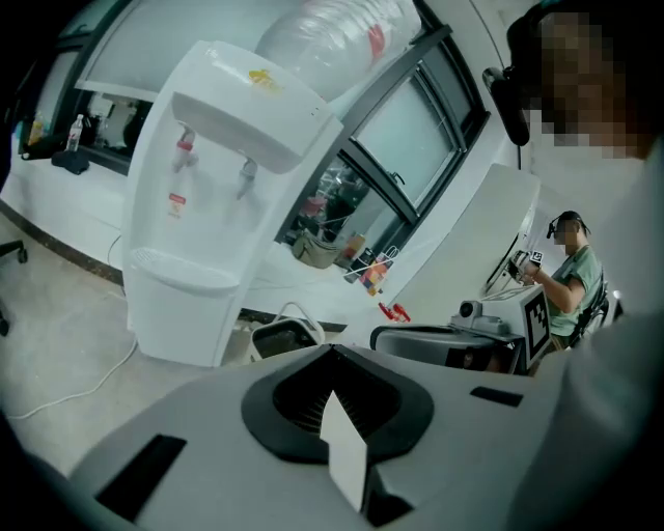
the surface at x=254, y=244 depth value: 11.4in
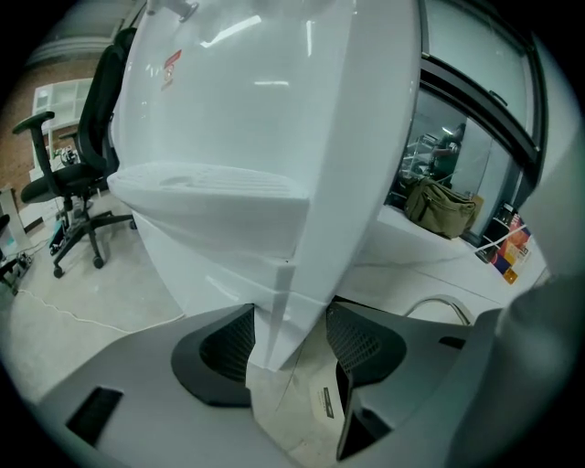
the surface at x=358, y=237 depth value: 2.5in
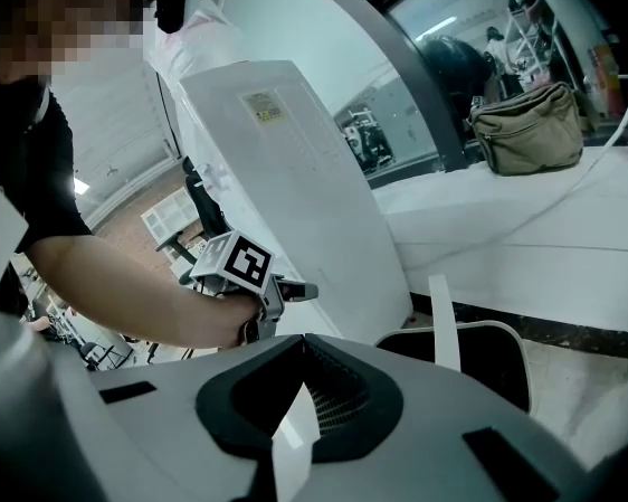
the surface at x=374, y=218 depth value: 15.8in
